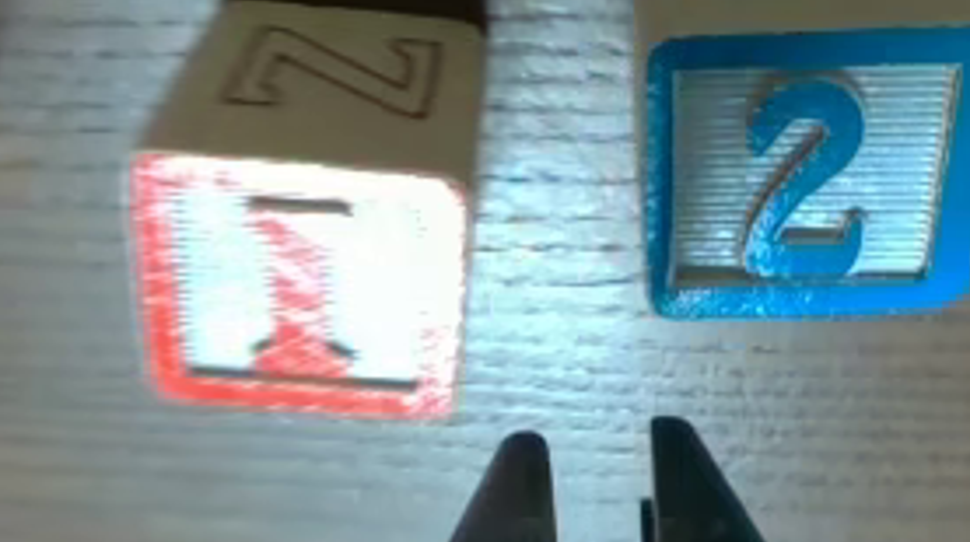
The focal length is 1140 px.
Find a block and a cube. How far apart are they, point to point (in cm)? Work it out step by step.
Block: at (814, 43), depth: about 9.2 cm
Cube: at (302, 180), depth: about 9.8 cm
Offset across the image: about 4.4 cm
Depth offset = 9.8 - 9.2 = 0.6 cm
Distance = sqrt(offset across the image^2 + depth offset^2) = sqrt(4.4^2 + 0.6^2) = 4.4 cm
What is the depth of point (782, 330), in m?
0.146
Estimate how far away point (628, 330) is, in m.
0.146
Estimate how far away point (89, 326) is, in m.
0.145
